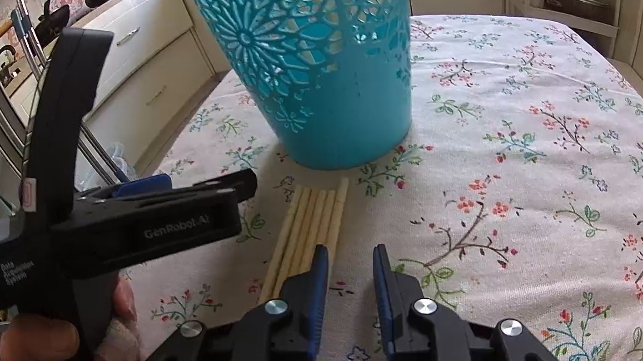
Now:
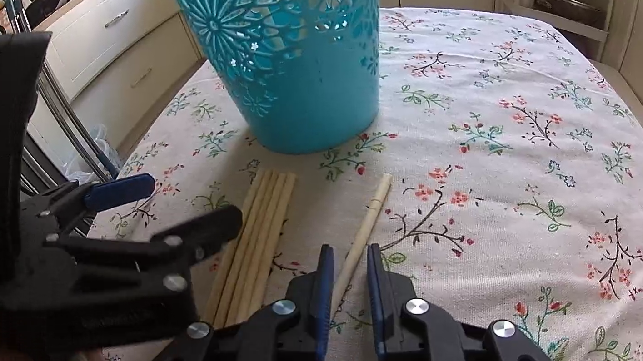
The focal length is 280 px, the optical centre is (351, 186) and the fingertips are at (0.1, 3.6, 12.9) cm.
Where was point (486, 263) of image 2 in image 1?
[531, 272]
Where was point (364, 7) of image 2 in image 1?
[398, 17]
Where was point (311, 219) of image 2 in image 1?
[355, 236]
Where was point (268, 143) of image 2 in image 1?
[302, 159]
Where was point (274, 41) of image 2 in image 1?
[311, 54]
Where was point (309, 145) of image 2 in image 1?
[344, 160]
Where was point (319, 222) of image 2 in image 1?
[363, 239]
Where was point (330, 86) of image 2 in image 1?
[366, 99]
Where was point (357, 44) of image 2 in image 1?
[393, 56]
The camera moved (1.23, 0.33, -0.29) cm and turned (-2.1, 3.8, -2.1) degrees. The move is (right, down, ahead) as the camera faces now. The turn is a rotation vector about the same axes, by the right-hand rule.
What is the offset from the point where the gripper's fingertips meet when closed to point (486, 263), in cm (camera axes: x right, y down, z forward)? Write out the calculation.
In image 1: (531, 272)
Lens distortion: too large to triangulate
Depth by eye ≈ 11.6 cm
Right of the camera ≈ 6.3 cm
Down from the camera ≈ 3.6 cm
From the fingertips = (right, down, depth) - fingertips = (6.3, 3.6, 11.6) - (0.1, 3.6, 12.9) = (6.2, 0.0, -1.3) cm
If I closed now, would that point be between the fingertips? no
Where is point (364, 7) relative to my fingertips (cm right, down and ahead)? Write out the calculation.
In image 1: (398, 17)
Lens distortion: too large to triangulate
Depth by eye ≈ 12.2 cm
Right of the camera ≈ 0.7 cm
Down from the camera ≈ -9.2 cm
From the fingertips = (right, down, depth) - fingertips = (0.7, -9.2, 12.2) - (0.1, 3.6, 12.9) = (0.6, -12.8, -0.7) cm
If I closed now, would that point be between the fingertips? no
